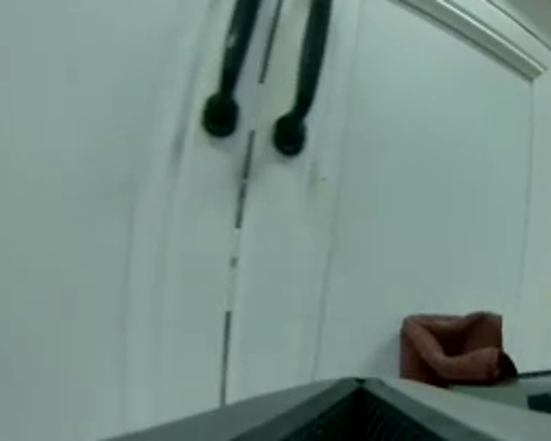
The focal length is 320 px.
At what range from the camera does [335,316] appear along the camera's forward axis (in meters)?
0.184

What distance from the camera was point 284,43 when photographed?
17.4 cm

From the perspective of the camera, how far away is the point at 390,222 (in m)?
0.193

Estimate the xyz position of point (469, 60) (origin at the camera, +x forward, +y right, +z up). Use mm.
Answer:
(210, 150, 132)

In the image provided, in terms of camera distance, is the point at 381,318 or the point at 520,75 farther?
the point at 520,75

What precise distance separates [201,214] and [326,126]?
8.5cm

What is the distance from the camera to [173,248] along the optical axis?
16.3 cm

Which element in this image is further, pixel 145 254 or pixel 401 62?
pixel 401 62

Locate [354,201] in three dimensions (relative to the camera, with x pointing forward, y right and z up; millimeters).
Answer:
(187, 46, 12)

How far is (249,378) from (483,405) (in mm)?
127

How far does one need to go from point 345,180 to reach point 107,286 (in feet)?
0.462

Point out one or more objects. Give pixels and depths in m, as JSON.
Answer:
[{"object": "cloth", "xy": [456, 348], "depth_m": 0.169}, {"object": "doors", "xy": [56, 165], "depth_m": 0.153}]

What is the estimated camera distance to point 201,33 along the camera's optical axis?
16.5 centimetres

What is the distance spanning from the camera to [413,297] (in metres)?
0.197

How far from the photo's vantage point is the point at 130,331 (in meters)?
0.159

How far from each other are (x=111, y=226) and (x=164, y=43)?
99 millimetres

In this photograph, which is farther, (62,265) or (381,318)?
(381,318)

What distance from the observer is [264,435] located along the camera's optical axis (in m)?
0.072
